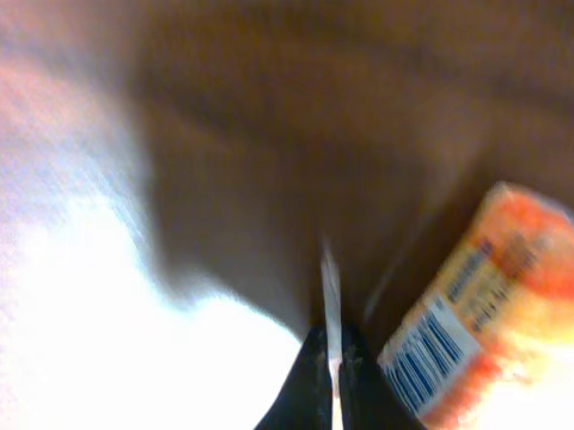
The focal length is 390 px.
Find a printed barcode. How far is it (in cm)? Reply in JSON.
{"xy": [421, 369], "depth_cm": 8.2}
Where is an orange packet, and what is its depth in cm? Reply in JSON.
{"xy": [548, 339], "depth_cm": 7.5}
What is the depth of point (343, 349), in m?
0.078
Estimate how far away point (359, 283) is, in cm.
8.9
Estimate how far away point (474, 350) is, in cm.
7.7
